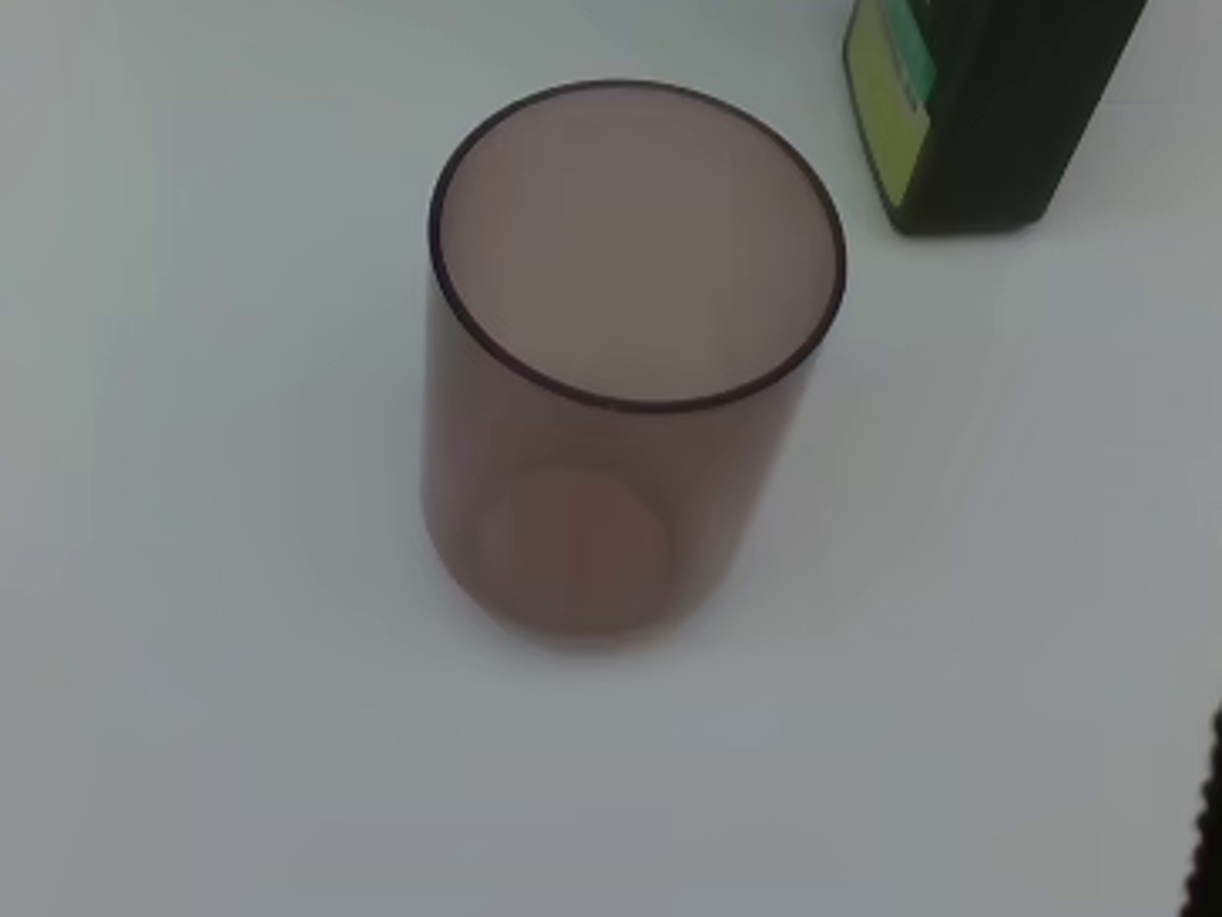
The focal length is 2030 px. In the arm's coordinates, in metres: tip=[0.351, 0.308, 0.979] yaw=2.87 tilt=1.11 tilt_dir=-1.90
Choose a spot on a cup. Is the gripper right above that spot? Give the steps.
Cup: pixel (632, 357)
Spot straight below the gripper: below the image
Error right in the image ~ 0.052 m
Error up in the image ~ 0.190 m
Image right, in the arm's axes = (cos(yaw), sin(yaw)) = (cos(2.87), sin(2.87)) = (-0.963, 0.268)
Image up, in the arm's axes = (-sin(yaw), cos(yaw)) = (-0.268, -0.963)
Move = error right * image right + error up * image up = 0.052 * (-0.963, 0.268) + 0.190 * (-0.268, -0.963) = (-0.101, -0.169) m
Goal = tip + move = (0.351, 0.308) + (-0.101, -0.169) = (0.250, 0.139) m
Length of the move = sqrt((-0.101)**2 + (-0.169)**2) = 0.197 m
Lined up (within 0.02 m)? 0.197 >= 0.02, so no
